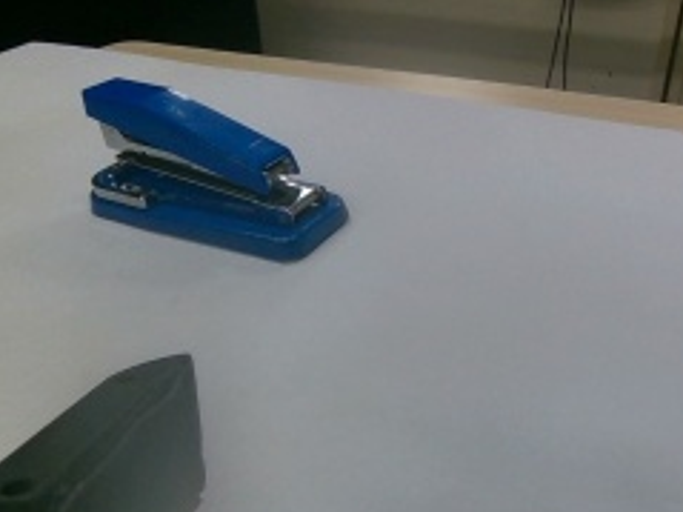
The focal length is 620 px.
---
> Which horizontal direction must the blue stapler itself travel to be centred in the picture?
right
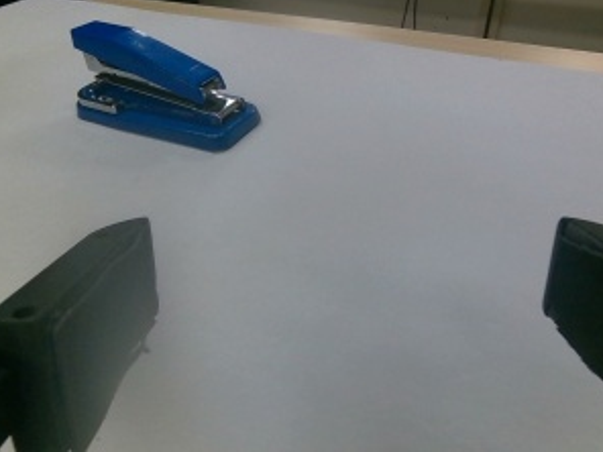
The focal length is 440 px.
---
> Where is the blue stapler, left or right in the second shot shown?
left
